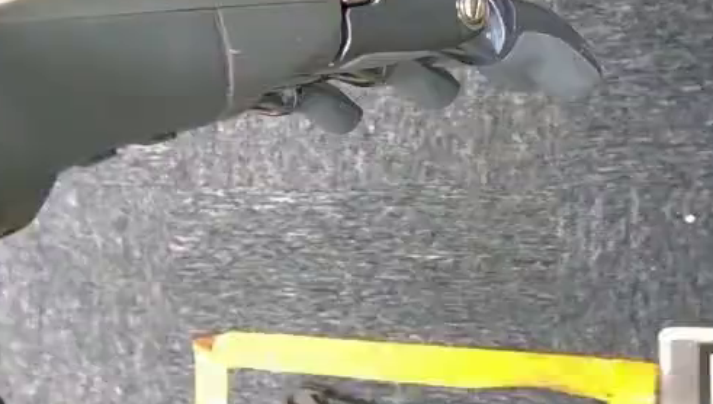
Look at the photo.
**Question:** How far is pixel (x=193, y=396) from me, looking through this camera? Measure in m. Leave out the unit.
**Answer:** 0.809

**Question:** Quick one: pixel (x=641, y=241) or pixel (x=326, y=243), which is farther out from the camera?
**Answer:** pixel (x=326, y=243)

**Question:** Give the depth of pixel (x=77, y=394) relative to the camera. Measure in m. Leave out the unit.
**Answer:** 0.888

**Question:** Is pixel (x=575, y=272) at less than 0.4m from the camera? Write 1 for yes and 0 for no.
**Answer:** 0

